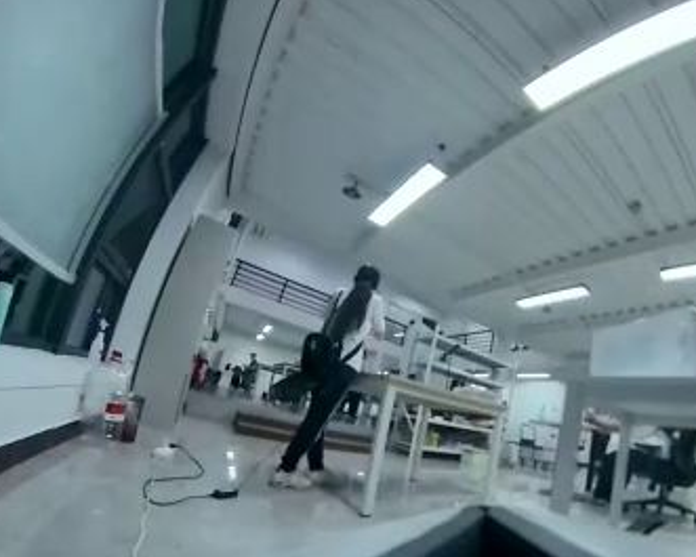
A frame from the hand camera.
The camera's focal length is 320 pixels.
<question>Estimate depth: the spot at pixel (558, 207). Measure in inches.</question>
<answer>Somewhere near 105.0 inches.</answer>
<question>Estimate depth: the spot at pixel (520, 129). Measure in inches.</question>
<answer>Somewhere near 81.8 inches.</answer>
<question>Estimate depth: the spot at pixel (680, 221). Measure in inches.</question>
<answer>Somewhere near 77.9 inches.</answer>
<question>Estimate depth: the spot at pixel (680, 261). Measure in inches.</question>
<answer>Somewhere near 91.1 inches.</answer>
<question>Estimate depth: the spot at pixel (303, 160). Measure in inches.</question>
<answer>Somewhere near 138.1 inches.</answer>
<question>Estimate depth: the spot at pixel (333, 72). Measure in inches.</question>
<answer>Somewhere near 97.0 inches.</answer>
